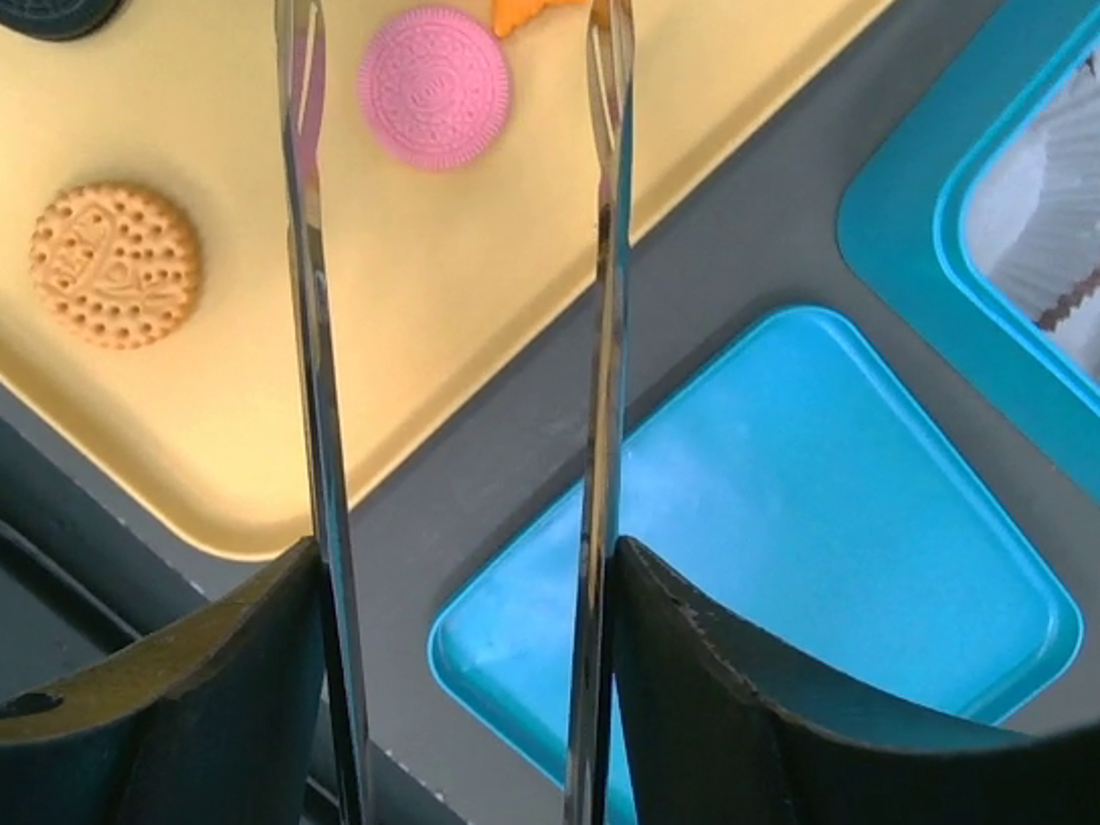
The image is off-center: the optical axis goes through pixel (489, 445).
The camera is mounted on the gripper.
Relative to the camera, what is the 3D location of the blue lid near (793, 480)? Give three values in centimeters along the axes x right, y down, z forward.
(10.7, 1.2, 27.9)

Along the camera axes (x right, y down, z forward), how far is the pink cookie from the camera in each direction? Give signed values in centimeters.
(-1.6, -10.8, 22.9)

